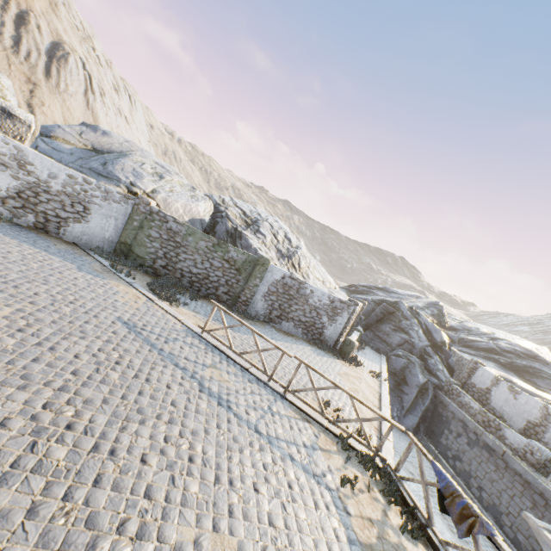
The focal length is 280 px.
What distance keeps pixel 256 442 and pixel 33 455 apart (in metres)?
3.83

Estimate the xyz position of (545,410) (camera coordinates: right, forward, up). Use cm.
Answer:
(1410, 1439, -704)

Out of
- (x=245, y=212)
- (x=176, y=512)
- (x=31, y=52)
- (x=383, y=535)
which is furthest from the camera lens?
(x=31, y=52)

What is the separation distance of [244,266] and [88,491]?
1113 centimetres

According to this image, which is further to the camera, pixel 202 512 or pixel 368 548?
pixel 368 548

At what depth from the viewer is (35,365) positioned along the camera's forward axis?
201 inches

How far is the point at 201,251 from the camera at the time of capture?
13.7 meters

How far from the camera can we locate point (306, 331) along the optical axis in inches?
612

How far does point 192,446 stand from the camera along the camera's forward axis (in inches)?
200

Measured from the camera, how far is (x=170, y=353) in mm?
7645

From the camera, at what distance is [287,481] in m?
5.36

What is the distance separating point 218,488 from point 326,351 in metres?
11.6

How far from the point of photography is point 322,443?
7074 millimetres

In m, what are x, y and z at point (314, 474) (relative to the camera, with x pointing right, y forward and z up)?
(0.84, 5.89, -4.26)

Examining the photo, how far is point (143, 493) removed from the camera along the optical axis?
12.8 ft

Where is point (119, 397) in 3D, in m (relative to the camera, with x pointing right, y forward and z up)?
(-3.02, 5.33, -2.36)

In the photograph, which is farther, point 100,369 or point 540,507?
point 540,507

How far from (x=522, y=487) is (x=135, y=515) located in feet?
57.6

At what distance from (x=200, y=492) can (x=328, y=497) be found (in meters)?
2.72

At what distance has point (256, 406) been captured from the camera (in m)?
7.21

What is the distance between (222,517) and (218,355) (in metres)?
4.95

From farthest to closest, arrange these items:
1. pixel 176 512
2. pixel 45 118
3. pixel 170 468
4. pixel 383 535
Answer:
pixel 45 118, pixel 383 535, pixel 170 468, pixel 176 512

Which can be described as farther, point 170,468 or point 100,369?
point 100,369
